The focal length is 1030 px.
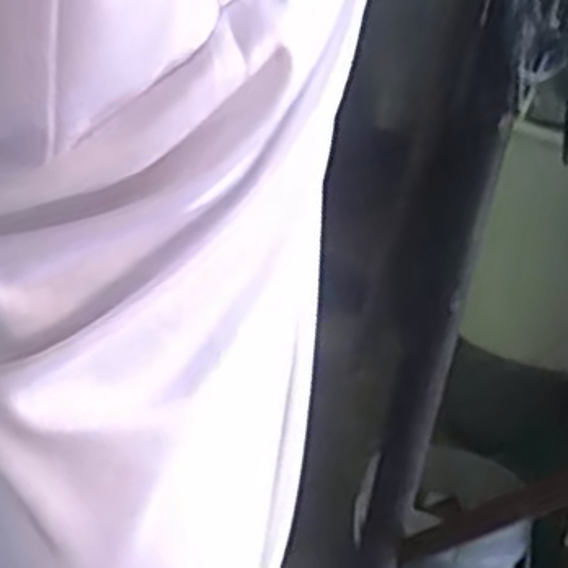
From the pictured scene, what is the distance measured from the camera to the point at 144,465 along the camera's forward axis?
0.755 feet

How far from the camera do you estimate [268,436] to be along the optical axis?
273 millimetres

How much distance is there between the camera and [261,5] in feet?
0.59

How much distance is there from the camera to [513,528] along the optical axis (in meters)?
1.77

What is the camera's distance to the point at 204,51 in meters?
0.18

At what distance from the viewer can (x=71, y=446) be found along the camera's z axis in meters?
0.22

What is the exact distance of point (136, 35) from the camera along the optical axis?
0.17 metres

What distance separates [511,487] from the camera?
1.88 metres

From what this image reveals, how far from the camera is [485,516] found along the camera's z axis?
1.85 metres

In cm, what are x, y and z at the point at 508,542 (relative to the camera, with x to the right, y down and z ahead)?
(38.4, 44.5, 176.9)

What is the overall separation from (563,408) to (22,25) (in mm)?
1825

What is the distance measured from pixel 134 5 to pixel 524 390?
1.88 metres

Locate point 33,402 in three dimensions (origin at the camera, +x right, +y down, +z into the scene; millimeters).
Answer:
(-54, 25, 218)

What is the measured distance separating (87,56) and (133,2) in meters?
0.01

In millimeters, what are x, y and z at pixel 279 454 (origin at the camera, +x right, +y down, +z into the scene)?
(-1, 47, 279)
